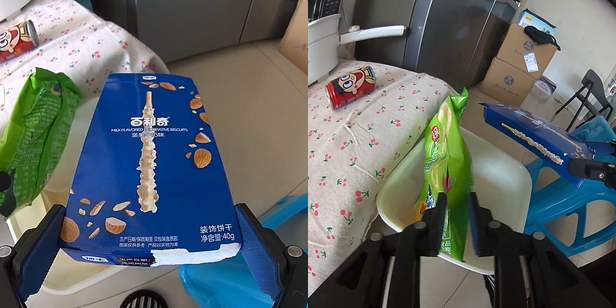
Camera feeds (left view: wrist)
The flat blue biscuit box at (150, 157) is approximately 3.6 in in width.
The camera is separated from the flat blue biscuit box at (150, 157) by 5.2 in.
